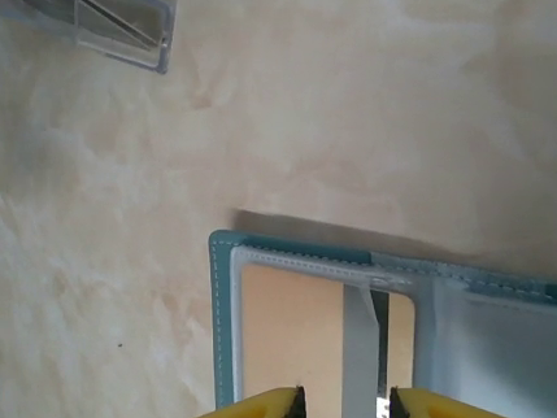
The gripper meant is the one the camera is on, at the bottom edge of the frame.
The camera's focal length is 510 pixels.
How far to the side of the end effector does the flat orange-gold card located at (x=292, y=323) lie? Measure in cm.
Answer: 1.5 centimetres left.
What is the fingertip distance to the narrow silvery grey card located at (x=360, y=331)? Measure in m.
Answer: About 0.033 metres.
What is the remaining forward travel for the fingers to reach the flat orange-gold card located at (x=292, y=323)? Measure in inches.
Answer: Around 1.7 inches forward.
